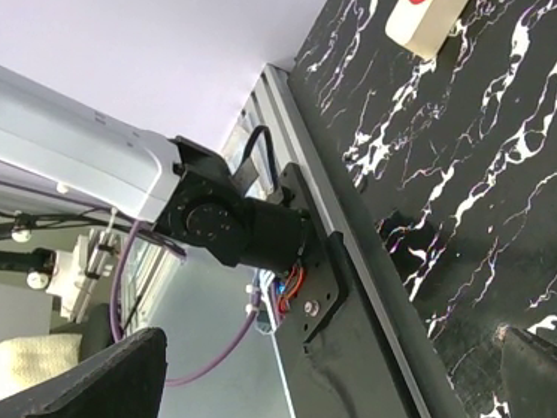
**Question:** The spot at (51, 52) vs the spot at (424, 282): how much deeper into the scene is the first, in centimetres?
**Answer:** Roughly 33.9 cm farther from the camera.

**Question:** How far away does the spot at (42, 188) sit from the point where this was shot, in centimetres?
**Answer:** Approximately 86.0 cm.

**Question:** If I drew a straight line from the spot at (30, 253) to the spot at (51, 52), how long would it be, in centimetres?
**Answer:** They're about 82.2 cm apart.

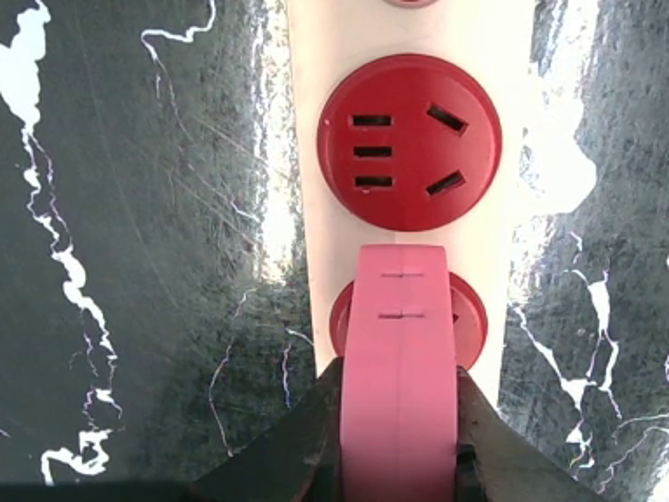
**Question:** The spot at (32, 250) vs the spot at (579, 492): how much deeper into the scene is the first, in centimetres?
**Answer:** Roughly 11.4 cm farther from the camera.

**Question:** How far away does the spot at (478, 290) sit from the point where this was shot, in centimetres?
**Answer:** Approximately 15.3 cm.

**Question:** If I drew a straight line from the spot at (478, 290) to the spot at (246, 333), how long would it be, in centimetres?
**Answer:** They're about 7.5 cm apart.

